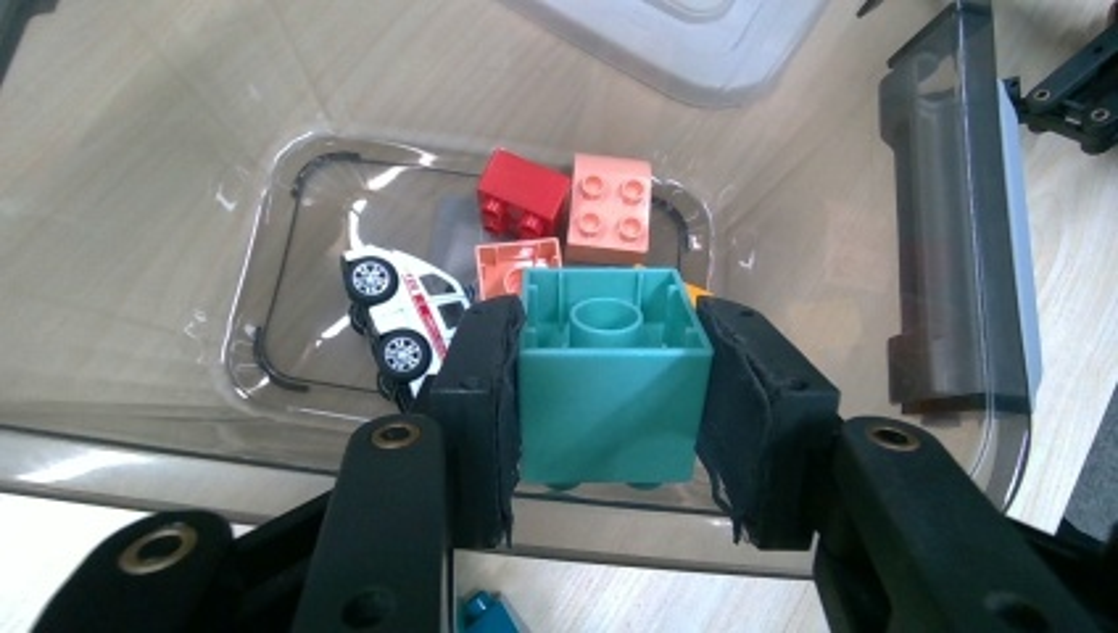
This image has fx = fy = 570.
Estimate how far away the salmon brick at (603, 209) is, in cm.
23.1
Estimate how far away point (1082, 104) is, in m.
0.23
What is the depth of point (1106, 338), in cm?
26.2
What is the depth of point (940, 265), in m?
0.13
